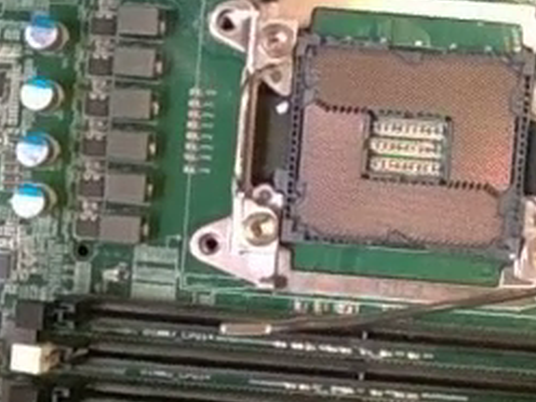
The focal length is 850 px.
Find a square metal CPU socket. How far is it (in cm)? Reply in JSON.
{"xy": [411, 135], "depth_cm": 21.3}
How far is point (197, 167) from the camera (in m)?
0.216
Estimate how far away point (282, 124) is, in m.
0.214
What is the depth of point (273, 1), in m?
0.211
